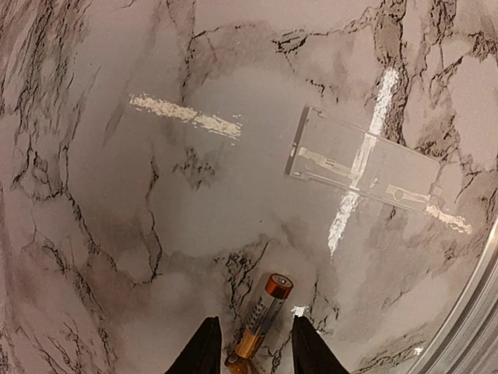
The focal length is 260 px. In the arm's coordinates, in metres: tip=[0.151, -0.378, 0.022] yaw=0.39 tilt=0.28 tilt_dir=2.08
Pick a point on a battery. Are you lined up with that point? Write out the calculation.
Battery: at (278, 286)
Going straight down, the gripper lands at: (257, 319)
Error right in the picture ~ 0.009 m
Error up in the picture ~ 0.017 m
Picture right, in the arm's axes = (cos(yaw), sin(yaw)) = (cos(0.39), sin(0.39)) = (0.925, 0.380)
Picture up, in the arm's axes = (-sin(yaw), cos(yaw)) = (-0.380, 0.925)
Move = error right * picture right + error up * picture up = 0.009 * (0.925, 0.380) + 0.017 * (-0.380, 0.925) = (0.002, 0.019) m
Goal = tip + move = (0.151, -0.378) + (0.002, 0.019) = (0.153, -0.359) m
Length of the move = sqrt(0.002**2 + 0.019**2) = 0.019 m
Lined up (within 0.02 m)? 0.019 < 0.02, so yes
